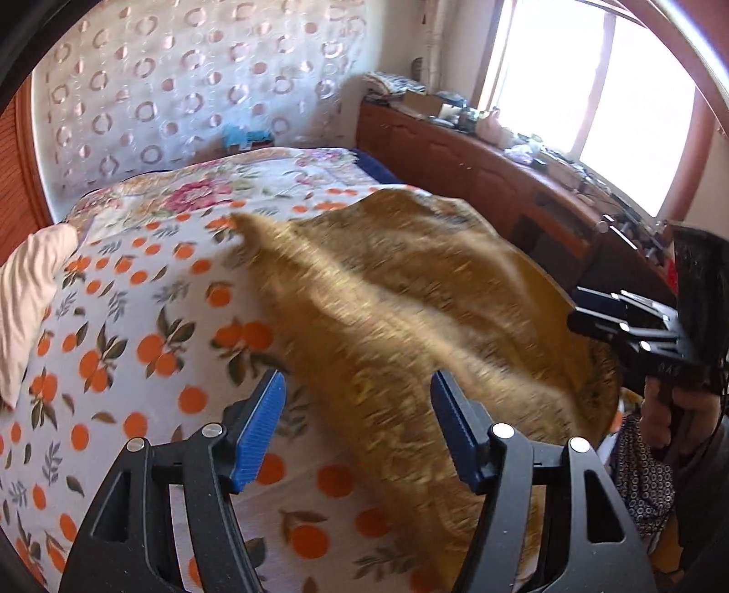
In camera coordinates, pixel 366,128 has a depth of one thousand six hundred sixty-four millimetres.
Of the two, pixel 459,198 and pixel 310,460, the farther is pixel 459,198.
Pixel 127,344 appears at a camera distance of one hundred fifty-one millimetres.
